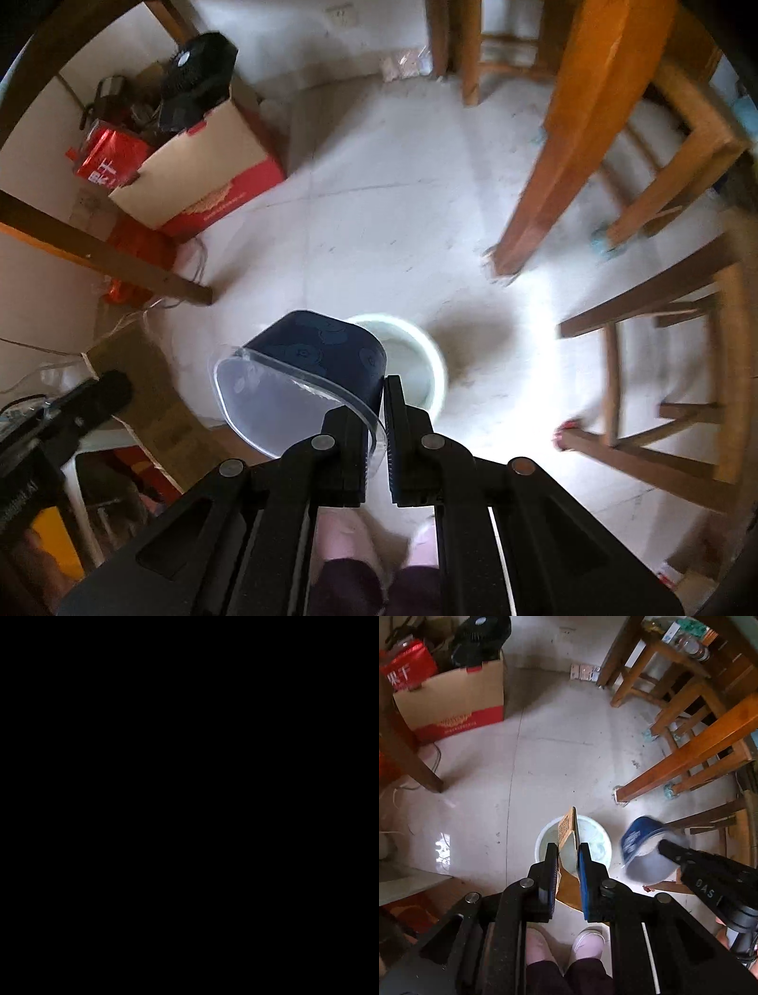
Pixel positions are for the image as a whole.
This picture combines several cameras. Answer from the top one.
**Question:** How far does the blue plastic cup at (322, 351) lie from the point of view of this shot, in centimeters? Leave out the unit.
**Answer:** 11.1

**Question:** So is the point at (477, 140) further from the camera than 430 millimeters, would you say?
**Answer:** Yes.

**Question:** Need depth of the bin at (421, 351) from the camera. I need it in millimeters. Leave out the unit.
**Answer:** 378

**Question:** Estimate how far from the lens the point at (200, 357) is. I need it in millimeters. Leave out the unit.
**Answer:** 623

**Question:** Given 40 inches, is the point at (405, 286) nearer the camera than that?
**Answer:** Yes.

